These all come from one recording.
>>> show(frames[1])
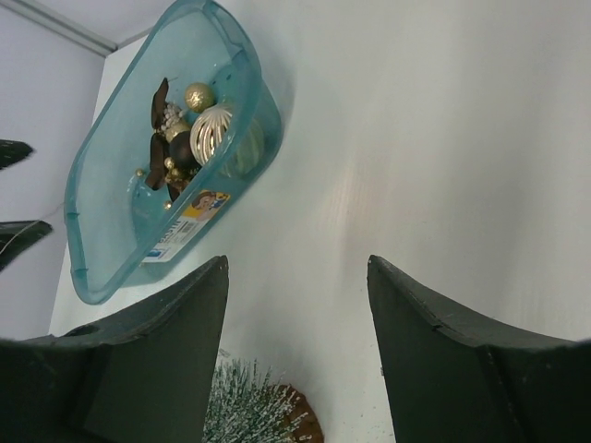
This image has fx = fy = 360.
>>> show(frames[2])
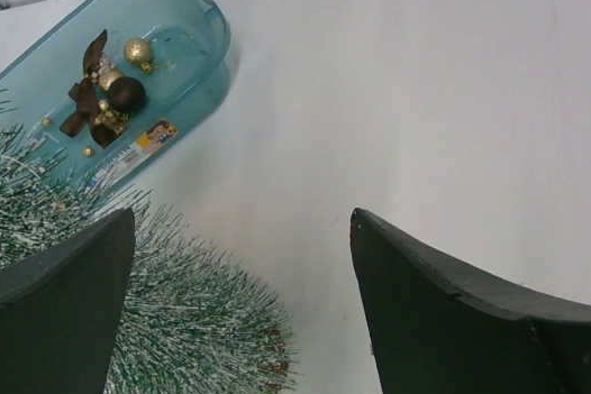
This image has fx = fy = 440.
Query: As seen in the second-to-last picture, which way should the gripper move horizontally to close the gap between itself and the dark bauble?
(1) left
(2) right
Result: (1)
